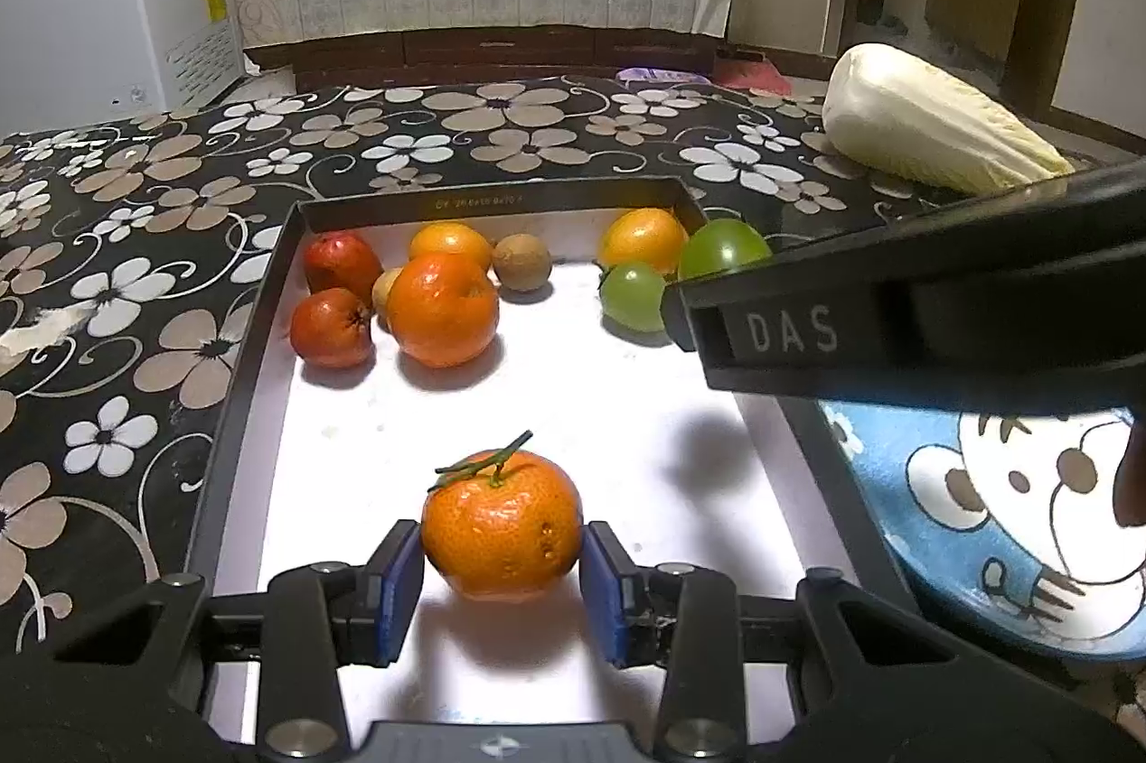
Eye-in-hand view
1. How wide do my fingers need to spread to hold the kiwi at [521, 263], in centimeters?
2.5 cm, roughly.
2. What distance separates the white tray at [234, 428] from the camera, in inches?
Close to 7.6 in.
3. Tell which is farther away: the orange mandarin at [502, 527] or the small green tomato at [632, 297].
Farther: the small green tomato
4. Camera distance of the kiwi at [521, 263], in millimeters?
Somewhere near 278 mm.
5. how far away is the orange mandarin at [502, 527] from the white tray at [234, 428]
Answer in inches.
Approximately 4.0 in.
